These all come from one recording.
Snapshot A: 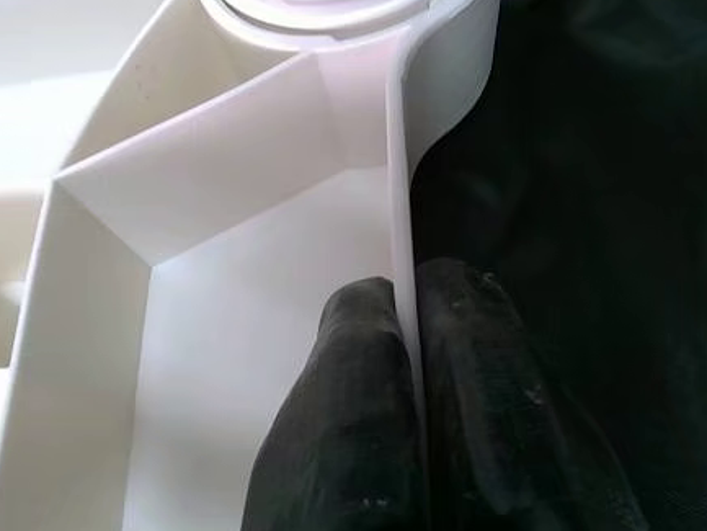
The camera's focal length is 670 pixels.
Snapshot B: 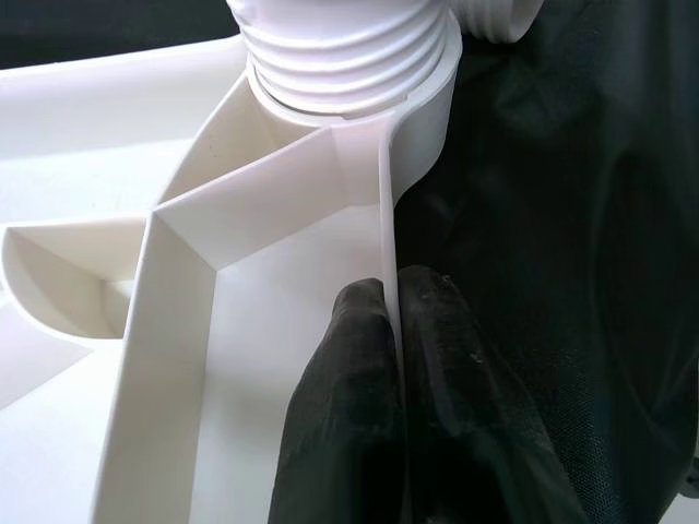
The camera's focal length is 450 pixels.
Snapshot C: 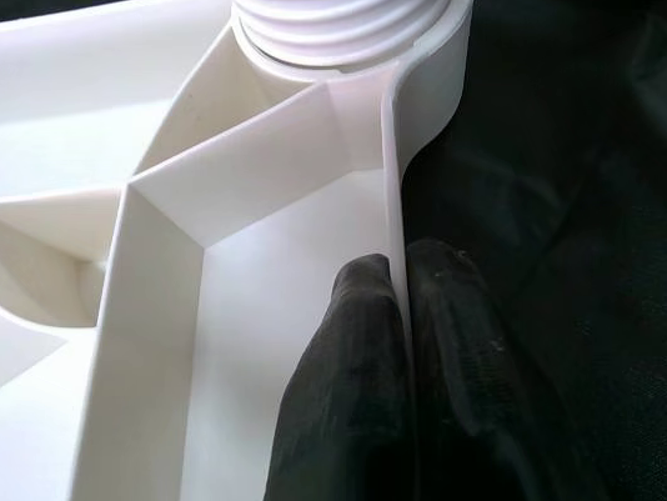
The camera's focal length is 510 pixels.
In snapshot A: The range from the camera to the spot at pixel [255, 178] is 141 mm.
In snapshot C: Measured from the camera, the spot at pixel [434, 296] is 71 mm away.
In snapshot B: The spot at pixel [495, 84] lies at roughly 182 mm from the camera.
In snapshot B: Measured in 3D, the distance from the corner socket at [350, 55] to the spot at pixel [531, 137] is 96 mm.
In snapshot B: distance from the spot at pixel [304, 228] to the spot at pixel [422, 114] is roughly 56 mm
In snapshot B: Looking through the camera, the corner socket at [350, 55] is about 101 mm away.
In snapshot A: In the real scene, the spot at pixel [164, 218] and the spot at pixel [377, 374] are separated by 90 mm, point to point.
